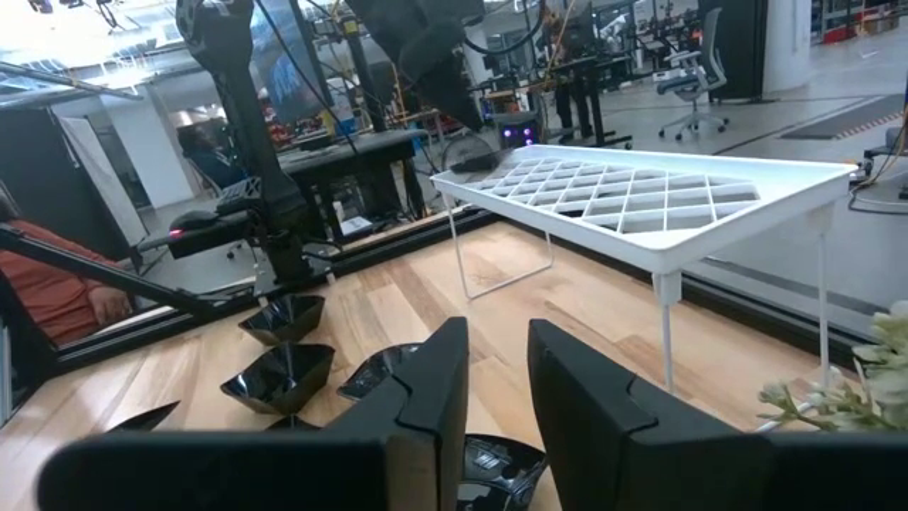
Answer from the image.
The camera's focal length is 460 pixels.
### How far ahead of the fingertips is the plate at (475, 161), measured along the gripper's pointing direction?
41.5 cm along the approach axis.

